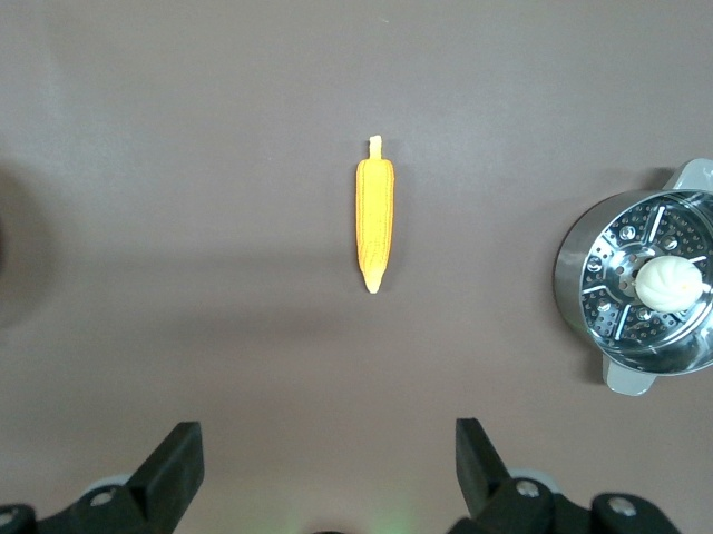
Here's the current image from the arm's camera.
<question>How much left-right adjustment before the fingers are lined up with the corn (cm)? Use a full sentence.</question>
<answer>Compared with the fingertips, the corn sits off to the side by 3.6 centimetres right.</answer>
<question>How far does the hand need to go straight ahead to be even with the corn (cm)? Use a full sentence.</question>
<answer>Looking down the gripper's axis, the fingertips are behind the corn by 41.1 centimetres.</answer>
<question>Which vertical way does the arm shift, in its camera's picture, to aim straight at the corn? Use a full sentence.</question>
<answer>In the wrist camera image, pointing straight at the corn requires the gripper to move up.</answer>
